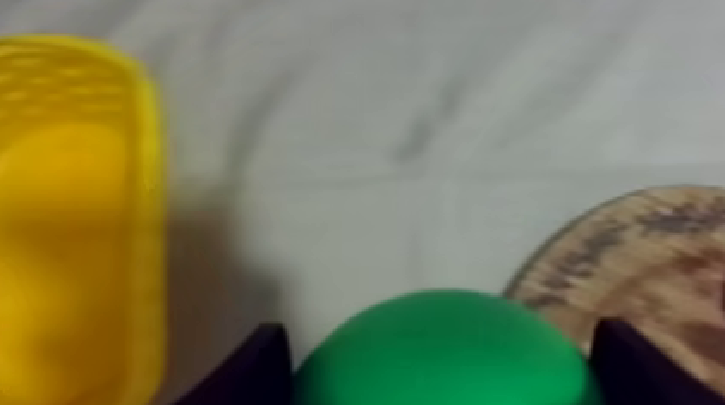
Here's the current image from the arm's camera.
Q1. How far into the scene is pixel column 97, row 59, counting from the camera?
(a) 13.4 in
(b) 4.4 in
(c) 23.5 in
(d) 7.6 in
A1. (a) 13.4 in

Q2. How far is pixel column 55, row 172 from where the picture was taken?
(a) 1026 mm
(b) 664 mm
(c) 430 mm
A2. (c) 430 mm

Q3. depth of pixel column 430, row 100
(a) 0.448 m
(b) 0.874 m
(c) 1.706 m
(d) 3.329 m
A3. (a) 0.448 m

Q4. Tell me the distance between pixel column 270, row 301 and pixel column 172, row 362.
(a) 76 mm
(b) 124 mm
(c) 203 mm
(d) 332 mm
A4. (a) 76 mm

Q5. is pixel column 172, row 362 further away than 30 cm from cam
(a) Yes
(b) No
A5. (a) Yes

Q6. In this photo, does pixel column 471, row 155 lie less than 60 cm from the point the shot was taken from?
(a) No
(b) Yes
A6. (b) Yes

